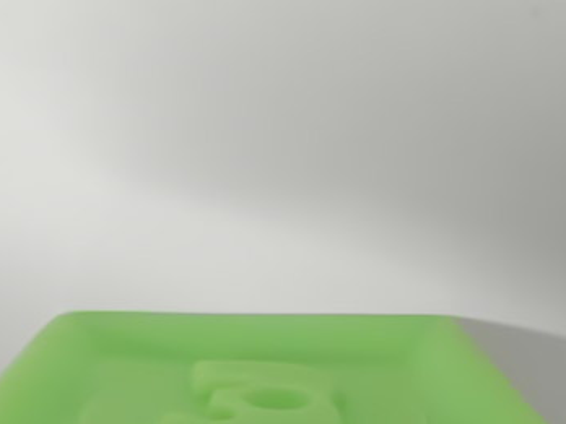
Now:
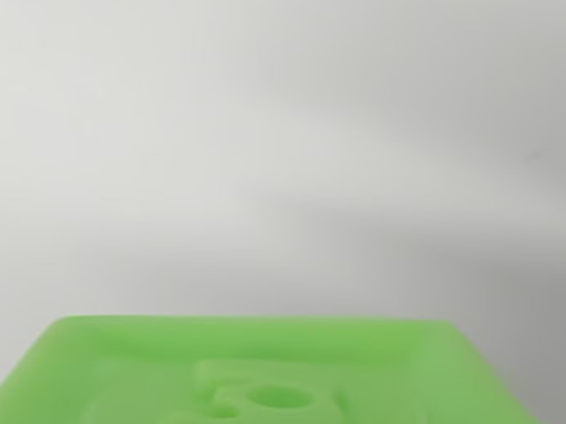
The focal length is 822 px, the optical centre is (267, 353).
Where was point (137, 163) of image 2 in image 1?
out of view
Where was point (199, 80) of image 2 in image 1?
out of view
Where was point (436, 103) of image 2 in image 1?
out of view
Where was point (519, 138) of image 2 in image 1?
out of view
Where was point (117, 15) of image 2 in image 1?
out of view
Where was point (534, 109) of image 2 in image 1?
out of view
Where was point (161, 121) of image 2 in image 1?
out of view
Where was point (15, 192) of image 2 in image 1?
out of view
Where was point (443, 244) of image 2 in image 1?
out of view
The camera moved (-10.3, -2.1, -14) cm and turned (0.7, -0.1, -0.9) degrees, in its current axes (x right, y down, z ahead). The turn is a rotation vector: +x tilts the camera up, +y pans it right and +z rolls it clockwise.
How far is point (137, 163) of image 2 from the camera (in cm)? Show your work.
Match in image 1: out of view, so can't triangulate
Depth by eye ≈ 22.7 cm
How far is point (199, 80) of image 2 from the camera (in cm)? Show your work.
Match in image 1: out of view, so can't triangulate
Depth by eye ≈ 22.1 cm
